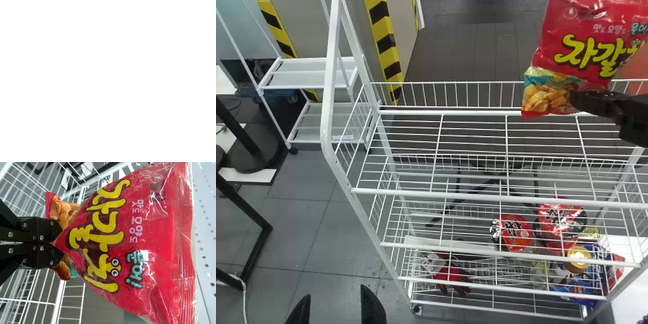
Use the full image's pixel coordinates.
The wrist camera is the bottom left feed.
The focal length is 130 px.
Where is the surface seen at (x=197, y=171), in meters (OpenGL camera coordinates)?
(0.218, 0.175, -0.325)

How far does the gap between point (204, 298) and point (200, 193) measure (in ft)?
0.735

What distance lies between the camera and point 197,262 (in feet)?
0.781

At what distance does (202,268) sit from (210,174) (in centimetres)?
22.6

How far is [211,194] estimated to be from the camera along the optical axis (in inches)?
11.15

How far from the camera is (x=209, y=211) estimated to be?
0.270 m

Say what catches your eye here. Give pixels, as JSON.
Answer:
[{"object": "snack bag", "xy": [135, 236]}]

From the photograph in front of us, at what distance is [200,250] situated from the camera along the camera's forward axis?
247 millimetres

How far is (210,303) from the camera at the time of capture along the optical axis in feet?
0.676

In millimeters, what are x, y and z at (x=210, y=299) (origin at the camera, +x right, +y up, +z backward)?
(159, -91, -208)

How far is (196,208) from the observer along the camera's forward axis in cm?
28.6

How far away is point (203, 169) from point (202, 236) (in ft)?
0.606

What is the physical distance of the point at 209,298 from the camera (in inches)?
8.25

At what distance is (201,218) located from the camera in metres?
0.272

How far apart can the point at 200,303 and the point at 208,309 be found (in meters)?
0.012
